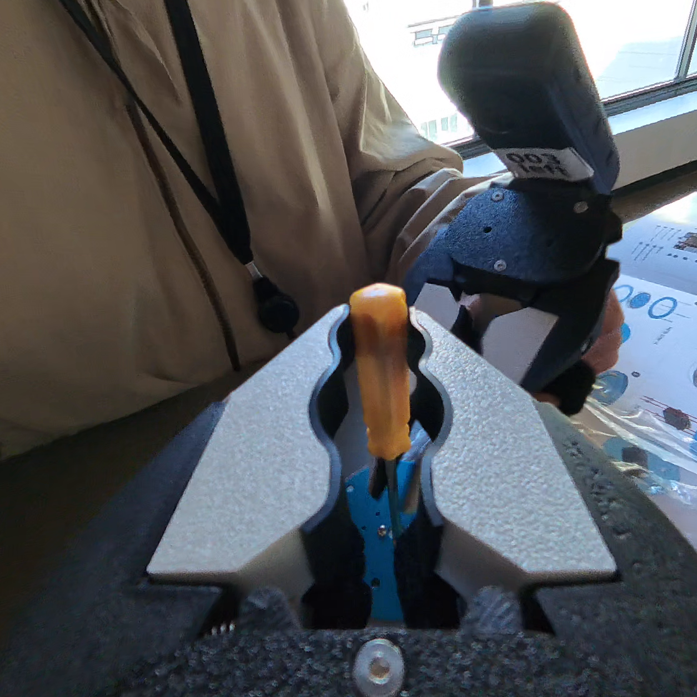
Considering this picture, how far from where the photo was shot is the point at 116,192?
304 millimetres

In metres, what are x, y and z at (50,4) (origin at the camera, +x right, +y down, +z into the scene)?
(-0.161, -0.188, 0.269)

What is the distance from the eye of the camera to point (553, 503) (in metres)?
0.069

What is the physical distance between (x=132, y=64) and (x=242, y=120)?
72 mm

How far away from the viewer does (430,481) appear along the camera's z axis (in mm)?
76

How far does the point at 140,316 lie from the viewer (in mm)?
333

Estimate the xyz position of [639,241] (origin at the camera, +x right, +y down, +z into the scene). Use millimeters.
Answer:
(261, -94, 379)

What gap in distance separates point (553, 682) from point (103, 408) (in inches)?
13.95

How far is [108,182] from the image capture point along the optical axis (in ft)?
0.986

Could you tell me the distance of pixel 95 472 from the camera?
0.307 meters

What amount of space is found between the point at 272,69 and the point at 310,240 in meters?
0.125

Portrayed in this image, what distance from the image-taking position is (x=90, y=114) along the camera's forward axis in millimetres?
287

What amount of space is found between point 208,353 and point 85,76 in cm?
18.8

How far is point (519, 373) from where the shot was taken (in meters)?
0.172

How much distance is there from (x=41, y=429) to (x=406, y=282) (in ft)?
0.915

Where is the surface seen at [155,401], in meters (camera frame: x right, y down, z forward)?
(-0.144, 0.042, 0.353)

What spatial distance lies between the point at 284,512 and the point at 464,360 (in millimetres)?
56

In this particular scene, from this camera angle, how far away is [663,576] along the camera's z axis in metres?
0.058
